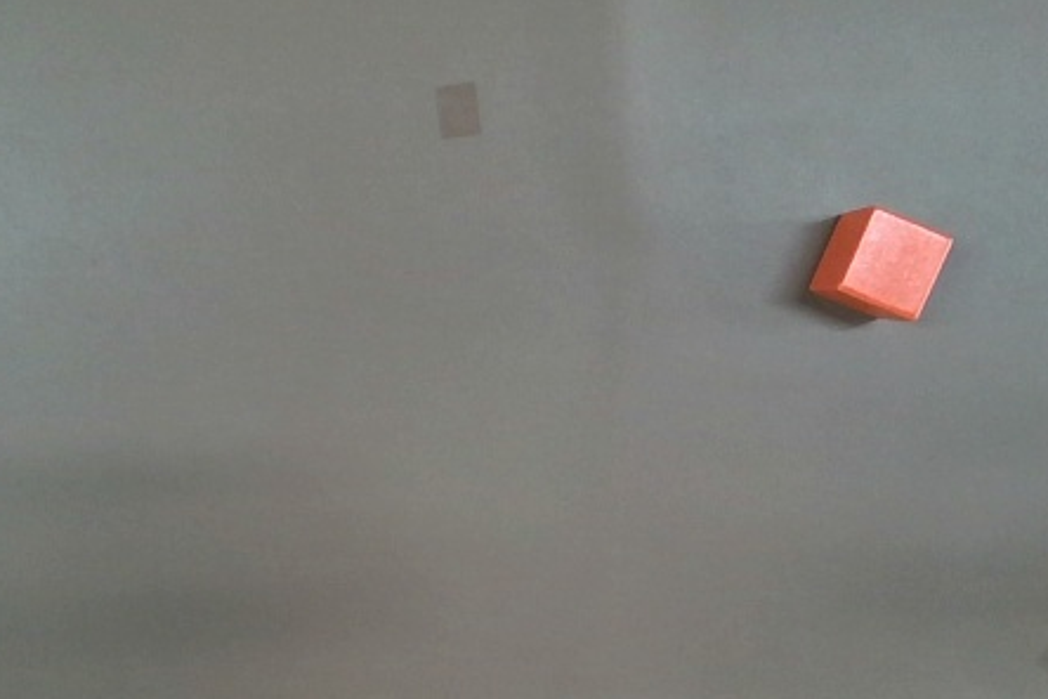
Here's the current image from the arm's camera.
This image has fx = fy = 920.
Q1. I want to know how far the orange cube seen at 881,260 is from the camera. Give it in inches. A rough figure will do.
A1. 20 in.

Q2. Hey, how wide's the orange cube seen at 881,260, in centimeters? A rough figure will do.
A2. 6 cm.

